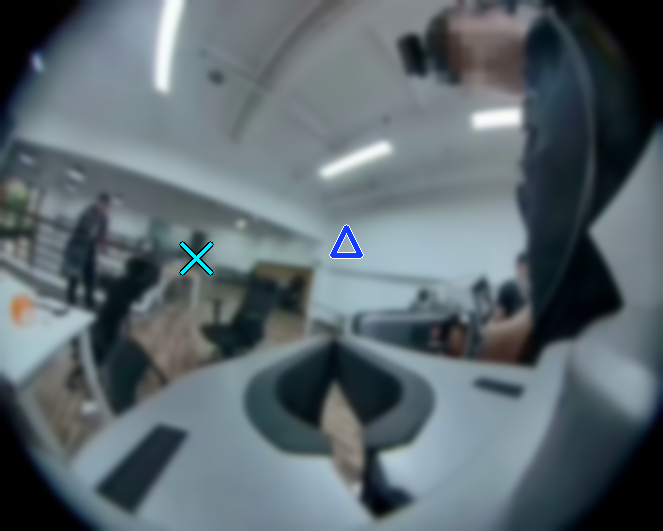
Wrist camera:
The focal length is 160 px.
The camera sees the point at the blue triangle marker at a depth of 3.7 meters.
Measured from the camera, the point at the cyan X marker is 5.0 meters away.
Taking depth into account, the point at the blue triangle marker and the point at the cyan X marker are 5.8 meters apart.
